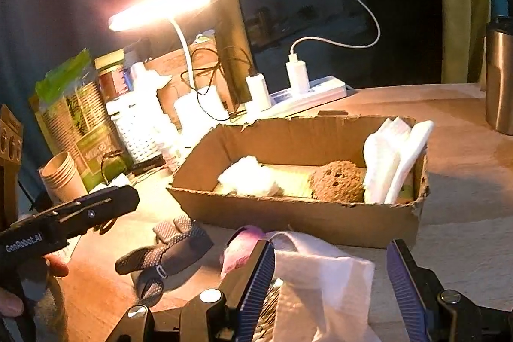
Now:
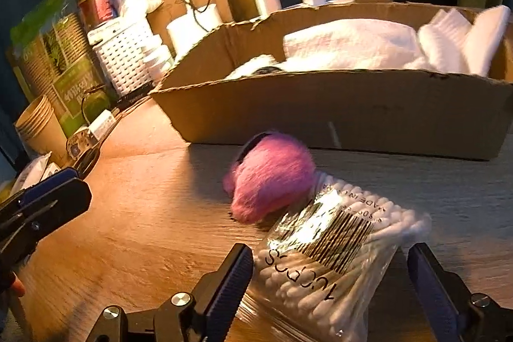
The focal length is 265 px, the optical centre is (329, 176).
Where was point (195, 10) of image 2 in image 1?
[198, 92]
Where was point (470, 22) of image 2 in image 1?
[411, 128]
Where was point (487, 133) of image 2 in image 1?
[398, 234]
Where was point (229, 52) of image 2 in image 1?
[225, 146]
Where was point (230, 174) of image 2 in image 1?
[222, 252]
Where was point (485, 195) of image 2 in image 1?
hidden
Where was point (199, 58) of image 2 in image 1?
[201, 155]
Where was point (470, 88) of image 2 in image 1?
[372, 211]
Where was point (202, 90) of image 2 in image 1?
[202, 196]
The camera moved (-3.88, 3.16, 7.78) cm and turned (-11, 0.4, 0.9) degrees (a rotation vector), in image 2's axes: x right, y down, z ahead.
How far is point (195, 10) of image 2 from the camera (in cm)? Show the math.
In image 1: (198, 92)
Lens distortion: too large to triangulate
Depth ≈ 33.2 cm
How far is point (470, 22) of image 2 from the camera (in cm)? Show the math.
In image 1: (411, 128)
Lens distortion: too large to triangulate
Depth ≈ 18.0 cm
